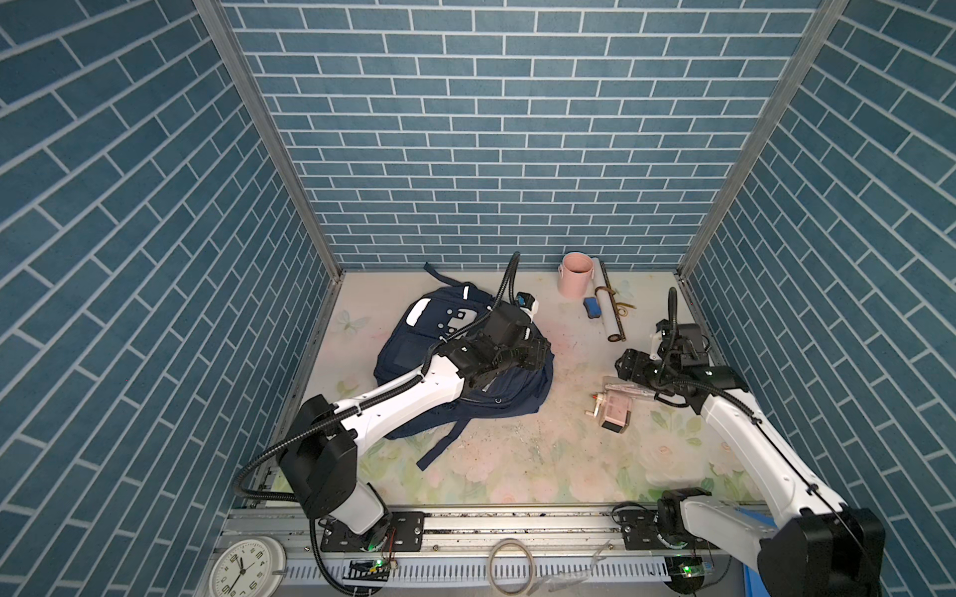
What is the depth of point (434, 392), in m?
0.520
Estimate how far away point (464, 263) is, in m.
1.267
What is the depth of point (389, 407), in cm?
47.7
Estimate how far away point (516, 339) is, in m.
0.621
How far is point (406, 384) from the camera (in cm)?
49.8
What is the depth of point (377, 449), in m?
0.862
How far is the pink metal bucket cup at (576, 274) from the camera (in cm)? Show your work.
Edge pixels: (576, 251), (576, 298)
True size ≈ 14.8 cm
Size in pixels = 298 − 251 = 47 px
Focal length ≈ 370 px
Depth = focal length × true size ÷ size in pixels = 370 × 14.8 ÷ 47 = 116.5 cm
